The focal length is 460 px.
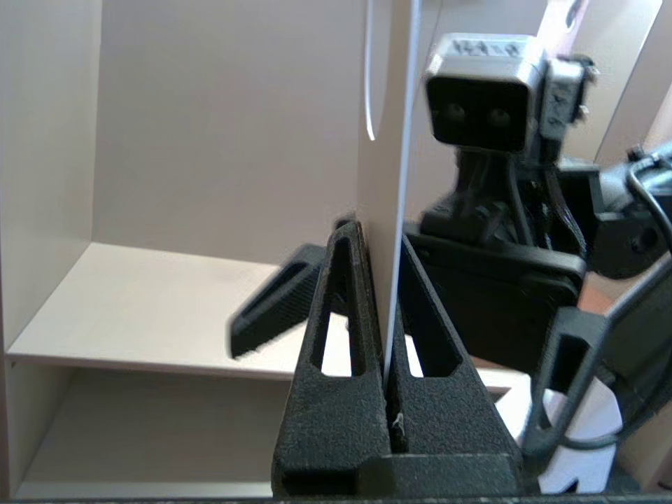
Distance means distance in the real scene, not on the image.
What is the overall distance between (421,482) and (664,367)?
0.361 metres

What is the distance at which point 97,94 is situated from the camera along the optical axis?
107.3 centimetres

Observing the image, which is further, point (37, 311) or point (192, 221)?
point (192, 221)

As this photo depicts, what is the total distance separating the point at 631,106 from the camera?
1.314 meters

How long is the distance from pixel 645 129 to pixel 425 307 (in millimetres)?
1552

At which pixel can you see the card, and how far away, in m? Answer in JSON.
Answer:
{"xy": [391, 211], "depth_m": 0.098}

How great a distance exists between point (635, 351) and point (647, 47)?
125.4cm

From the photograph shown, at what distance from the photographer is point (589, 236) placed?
28.6 cm

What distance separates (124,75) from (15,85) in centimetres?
43.4

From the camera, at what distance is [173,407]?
1140mm

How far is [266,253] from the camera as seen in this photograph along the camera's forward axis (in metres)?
1.302

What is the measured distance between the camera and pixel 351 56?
3.765ft

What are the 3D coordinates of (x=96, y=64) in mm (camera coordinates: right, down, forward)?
(-551, -432, 1041)

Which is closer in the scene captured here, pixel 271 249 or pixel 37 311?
pixel 37 311

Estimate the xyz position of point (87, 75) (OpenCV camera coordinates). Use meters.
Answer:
(-0.546, -0.387, 0.995)

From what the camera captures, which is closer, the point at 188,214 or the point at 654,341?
the point at 654,341

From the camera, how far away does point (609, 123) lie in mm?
1349

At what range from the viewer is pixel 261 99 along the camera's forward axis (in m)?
1.148
